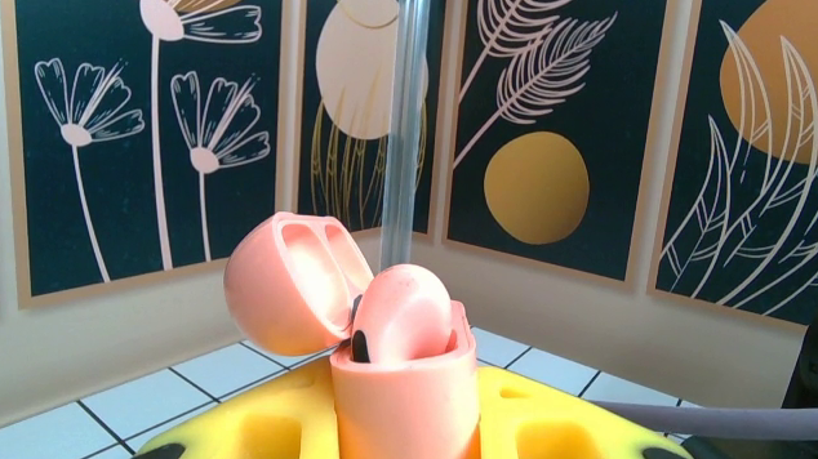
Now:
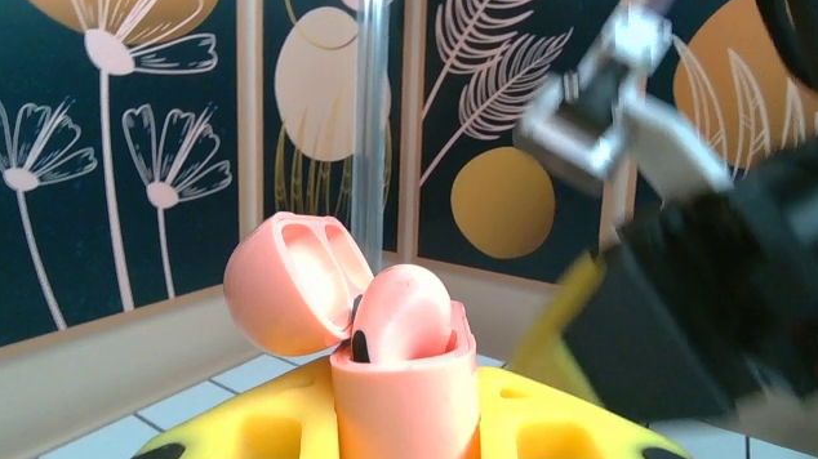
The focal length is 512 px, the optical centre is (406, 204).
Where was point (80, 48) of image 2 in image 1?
[135, 12]
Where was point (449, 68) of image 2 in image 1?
[489, 51]
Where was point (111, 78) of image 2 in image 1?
[162, 43]
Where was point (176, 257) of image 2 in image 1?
[214, 221]
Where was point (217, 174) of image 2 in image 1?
[256, 144]
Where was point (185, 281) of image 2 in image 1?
[221, 246]
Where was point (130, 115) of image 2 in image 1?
[178, 80]
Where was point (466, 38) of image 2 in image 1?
[507, 20]
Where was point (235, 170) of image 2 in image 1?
[274, 141]
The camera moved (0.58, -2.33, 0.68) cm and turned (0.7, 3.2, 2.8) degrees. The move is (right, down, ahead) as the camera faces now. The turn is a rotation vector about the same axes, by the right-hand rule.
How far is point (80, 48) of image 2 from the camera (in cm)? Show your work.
Match in image 1: (135, 12)
Lens distortion: small
Corrected for the turn = (135, 12) rotated by (-0.7, -3.2, -2.8) degrees = (89, 28)
Disparity in y = 28 − 48 = -20 px
Pixels from centre = 28 − 204 = -176 px
Depth = (focal length × move down − pixels from centre × move ahead) ÷ disparity = (512 × (-2.33) − (-176) × 0.68) ÷ (-20) = (-1192.96 − (-119.68)) ÷ (-20) = -1073.28 ÷ (-20) = 53.7 cm
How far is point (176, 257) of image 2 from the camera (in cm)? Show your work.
Match in image 1: (214, 221)
Lens distortion: small
Corrected for the turn = (214, 221) rotated by (-0.7, -3.2, -2.8) degrees = (182, 238)
Disparity in y = 238 − 257 = -19 px
Pixels from centre = 238 − 204 = 34 px
Depth = (focal length × move down − pixels from centre × move ahead) ÷ disparity = (512 × (-2.33) − 34 × 0.68) ÷ (-19) = (-1192.96 − 23.12) ÷ (-19) = -1216.08 ÷ (-19) = 64.0 cm
